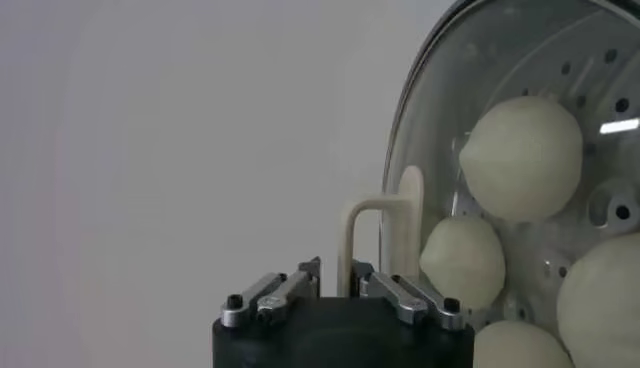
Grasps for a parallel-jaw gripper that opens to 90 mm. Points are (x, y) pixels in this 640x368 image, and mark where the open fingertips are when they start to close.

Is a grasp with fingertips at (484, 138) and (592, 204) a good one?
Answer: Yes

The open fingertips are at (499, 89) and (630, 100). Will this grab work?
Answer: No

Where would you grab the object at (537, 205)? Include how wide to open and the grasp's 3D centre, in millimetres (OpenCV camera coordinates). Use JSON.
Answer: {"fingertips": [[506, 233], [526, 90]], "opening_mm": 88, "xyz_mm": [119, -13, 199]}

